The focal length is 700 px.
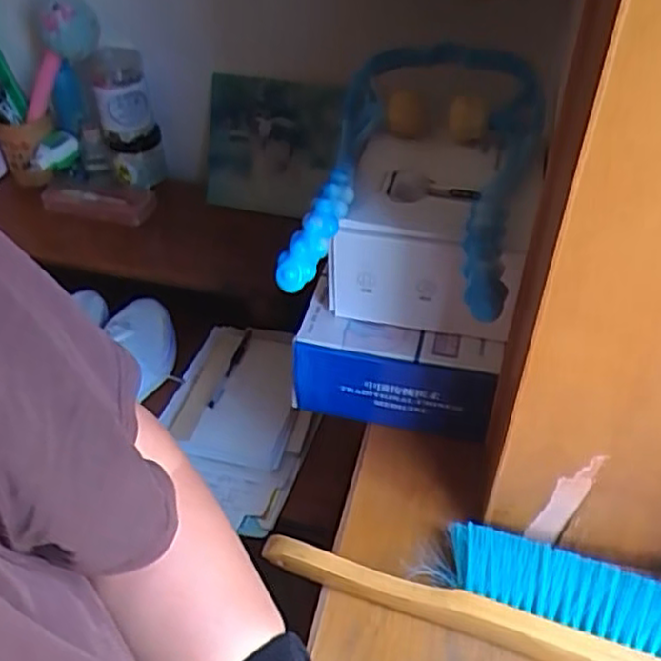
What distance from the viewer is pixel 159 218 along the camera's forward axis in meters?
1.121

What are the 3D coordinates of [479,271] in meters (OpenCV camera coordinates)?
(0.103, -0.041, 0.485)

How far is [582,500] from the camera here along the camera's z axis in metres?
0.515

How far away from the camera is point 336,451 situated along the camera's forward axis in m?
0.879

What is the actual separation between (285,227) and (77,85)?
422mm

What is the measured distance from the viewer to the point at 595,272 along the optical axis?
384 mm

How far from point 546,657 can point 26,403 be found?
0.412 meters

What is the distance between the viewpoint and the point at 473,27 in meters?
0.653

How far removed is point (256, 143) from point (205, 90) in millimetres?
115

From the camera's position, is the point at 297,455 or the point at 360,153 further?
the point at 297,455

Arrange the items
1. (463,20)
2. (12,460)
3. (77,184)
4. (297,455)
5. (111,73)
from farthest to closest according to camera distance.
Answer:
(77,184), (111,73), (297,455), (463,20), (12,460)

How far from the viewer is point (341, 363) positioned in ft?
2.021

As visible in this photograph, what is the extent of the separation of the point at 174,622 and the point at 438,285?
338mm

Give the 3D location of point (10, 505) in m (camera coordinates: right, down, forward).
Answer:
(-0.116, 0.063, 0.252)

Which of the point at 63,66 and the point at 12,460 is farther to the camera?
the point at 63,66

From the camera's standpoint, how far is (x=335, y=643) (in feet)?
1.715

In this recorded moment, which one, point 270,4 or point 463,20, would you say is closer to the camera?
point 463,20

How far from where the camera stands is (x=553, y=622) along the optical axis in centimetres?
49.1

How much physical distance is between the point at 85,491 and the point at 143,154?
978mm

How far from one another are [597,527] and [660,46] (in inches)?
14.34

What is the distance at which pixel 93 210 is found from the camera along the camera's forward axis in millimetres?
1151

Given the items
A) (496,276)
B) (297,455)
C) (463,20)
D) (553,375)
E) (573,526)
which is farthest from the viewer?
(297,455)

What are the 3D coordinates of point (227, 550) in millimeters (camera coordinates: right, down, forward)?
(-57, 121, 384)
